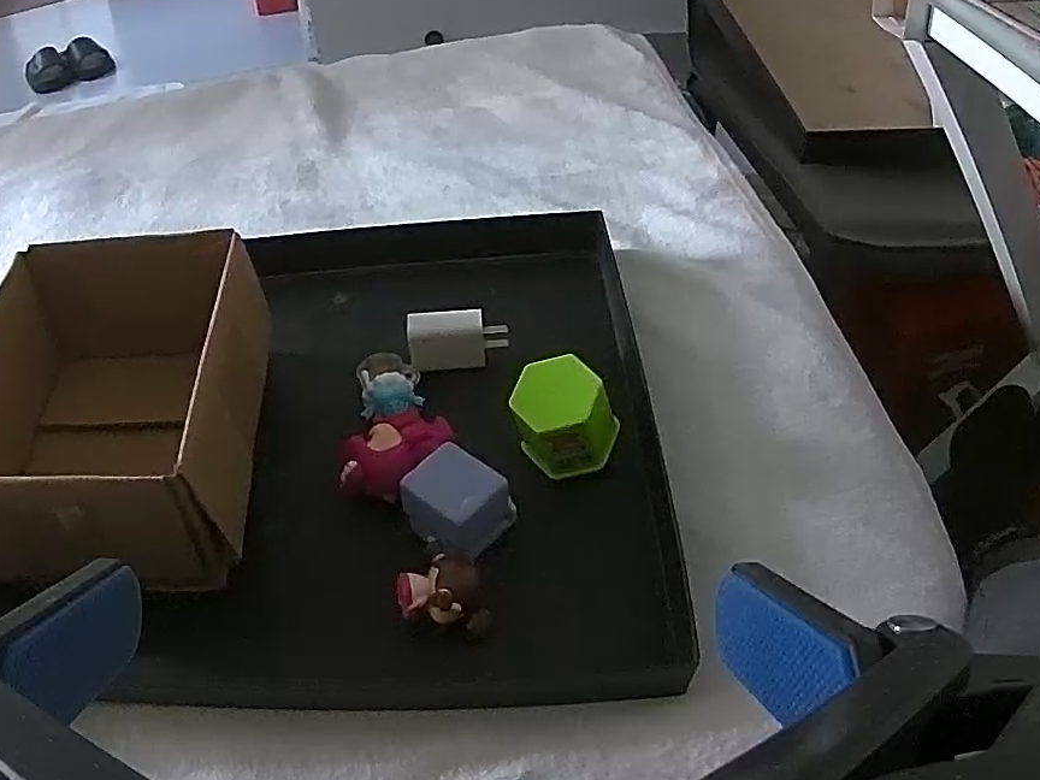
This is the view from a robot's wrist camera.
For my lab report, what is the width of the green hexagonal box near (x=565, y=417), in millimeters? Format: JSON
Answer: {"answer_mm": 50}
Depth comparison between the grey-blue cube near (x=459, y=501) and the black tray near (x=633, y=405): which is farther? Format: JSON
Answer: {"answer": "black tray"}
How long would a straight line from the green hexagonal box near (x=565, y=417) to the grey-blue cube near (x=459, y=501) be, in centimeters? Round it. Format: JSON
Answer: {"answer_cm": 7}
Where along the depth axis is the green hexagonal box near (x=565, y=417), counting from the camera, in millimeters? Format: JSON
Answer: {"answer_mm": 447}
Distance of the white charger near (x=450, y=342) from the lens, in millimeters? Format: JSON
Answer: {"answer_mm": 530}
